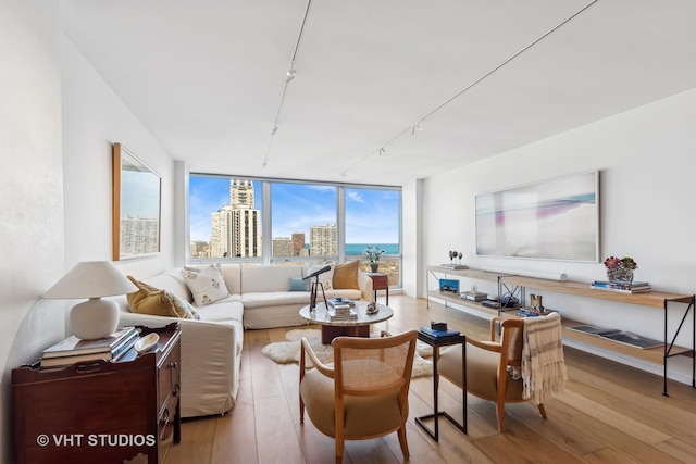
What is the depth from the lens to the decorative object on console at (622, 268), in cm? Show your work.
Edge pixels: (604, 266), (637, 266)
Actual size across the view ≈ 30.0 cm
Apparent size = 637 - 604 = 33 px
Focal length ≈ 320 px
Distance = focal length · actual size / apparent size = 320 · 30.0 / 33 = 290.9 cm
